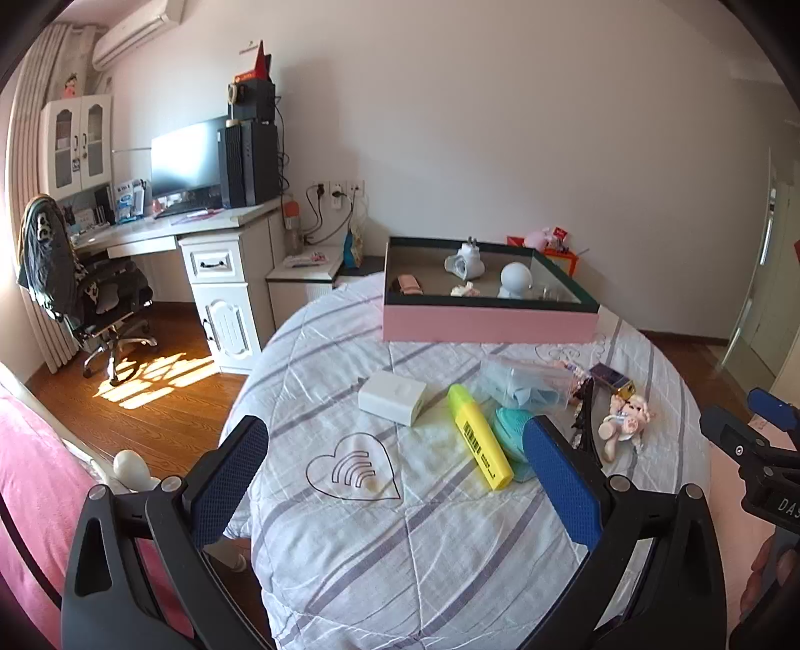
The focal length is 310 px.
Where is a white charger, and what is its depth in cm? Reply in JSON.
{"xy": [387, 396], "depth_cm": 25.2}
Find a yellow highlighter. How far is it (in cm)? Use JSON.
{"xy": [479, 436], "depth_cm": 21.7}
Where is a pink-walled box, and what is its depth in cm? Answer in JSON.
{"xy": [559, 312], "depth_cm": 33.9}
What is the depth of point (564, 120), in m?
1.112
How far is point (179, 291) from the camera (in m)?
1.746
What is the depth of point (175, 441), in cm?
95.5
